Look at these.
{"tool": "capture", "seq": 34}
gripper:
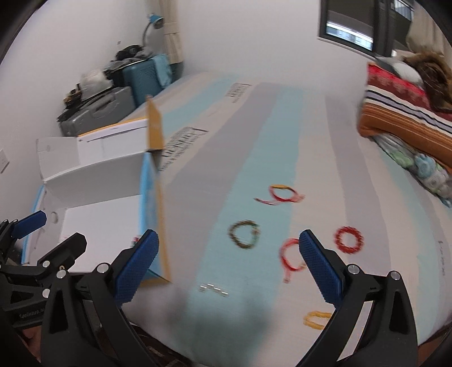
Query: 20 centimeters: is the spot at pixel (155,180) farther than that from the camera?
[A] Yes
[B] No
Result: A
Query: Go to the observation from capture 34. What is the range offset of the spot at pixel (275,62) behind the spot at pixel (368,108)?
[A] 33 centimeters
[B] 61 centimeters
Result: A
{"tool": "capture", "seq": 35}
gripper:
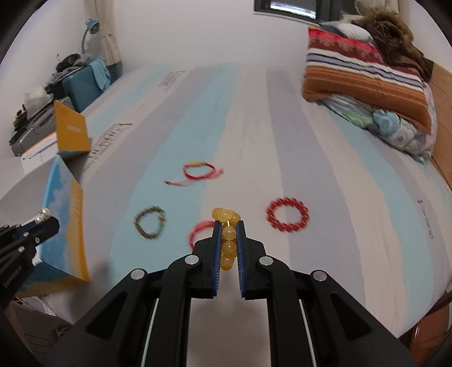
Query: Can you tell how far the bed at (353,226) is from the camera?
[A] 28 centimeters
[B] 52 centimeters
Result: A
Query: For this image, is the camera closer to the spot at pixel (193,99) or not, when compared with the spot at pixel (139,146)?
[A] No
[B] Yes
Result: A
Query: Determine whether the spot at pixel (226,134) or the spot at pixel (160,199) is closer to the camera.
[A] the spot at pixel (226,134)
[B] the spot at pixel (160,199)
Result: B
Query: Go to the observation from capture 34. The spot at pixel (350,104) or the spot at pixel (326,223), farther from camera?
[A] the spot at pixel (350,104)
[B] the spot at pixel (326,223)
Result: A
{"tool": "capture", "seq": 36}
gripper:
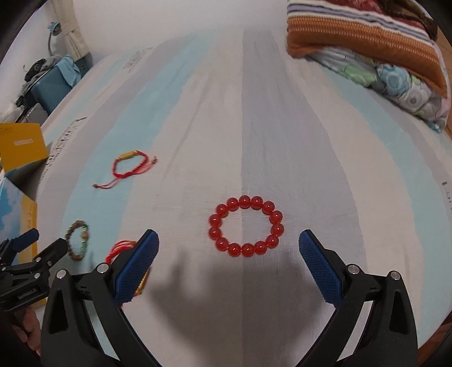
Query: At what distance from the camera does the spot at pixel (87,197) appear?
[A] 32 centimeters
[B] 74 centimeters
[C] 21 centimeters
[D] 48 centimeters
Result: C
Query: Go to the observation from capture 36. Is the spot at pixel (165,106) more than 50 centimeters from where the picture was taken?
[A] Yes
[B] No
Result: B
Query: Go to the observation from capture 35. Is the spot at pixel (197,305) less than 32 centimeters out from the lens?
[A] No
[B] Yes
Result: B
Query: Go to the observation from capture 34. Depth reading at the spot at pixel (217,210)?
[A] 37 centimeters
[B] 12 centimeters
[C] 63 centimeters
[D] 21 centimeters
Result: A
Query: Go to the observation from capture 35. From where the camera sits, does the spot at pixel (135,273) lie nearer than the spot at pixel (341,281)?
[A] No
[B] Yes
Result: B
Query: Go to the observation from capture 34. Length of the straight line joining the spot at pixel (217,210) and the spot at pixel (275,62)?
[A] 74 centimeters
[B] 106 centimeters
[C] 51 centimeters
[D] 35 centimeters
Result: B
